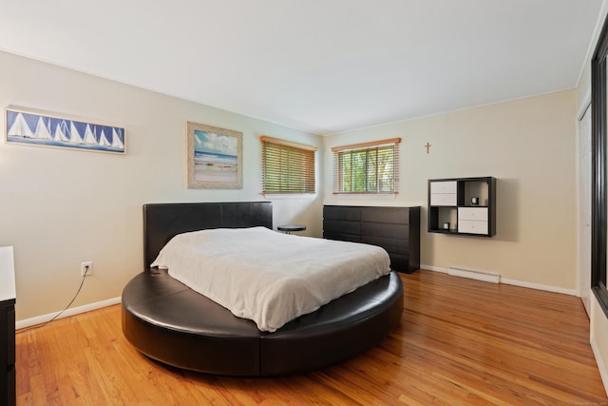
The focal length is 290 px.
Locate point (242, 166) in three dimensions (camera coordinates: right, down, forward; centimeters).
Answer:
(-89, -52, 416)

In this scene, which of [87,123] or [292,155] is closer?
[87,123]

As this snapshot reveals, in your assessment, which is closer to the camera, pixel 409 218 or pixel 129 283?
pixel 129 283

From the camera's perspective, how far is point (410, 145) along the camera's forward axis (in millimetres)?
4473

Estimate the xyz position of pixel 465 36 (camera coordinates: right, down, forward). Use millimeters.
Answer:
(1219, -1258, 2168)

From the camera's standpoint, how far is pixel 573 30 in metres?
2.10

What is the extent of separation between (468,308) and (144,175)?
3696 mm

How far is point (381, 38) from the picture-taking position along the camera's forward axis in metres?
2.19

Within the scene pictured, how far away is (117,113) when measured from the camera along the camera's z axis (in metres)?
2.98

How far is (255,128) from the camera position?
4340 mm

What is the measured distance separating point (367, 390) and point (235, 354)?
81 cm

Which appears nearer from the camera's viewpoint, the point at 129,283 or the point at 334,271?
the point at 334,271

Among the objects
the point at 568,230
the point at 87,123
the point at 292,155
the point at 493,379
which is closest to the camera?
the point at 493,379

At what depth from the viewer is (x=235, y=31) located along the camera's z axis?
6.95 ft

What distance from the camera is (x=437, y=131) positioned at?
4199 millimetres

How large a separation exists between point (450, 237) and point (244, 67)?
11.5 feet

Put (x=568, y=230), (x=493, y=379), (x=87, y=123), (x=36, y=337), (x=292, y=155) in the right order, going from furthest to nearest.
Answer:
(x=292, y=155) > (x=568, y=230) > (x=87, y=123) > (x=36, y=337) > (x=493, y=379)

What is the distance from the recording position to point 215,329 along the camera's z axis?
68.7 inches

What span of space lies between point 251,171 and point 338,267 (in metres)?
2.51

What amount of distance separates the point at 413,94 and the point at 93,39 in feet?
10.3

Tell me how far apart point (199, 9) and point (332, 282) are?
2.08 m

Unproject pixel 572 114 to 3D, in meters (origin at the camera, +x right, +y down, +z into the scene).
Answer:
(3.02, -0.99, 3.22)

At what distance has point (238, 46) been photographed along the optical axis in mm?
2316
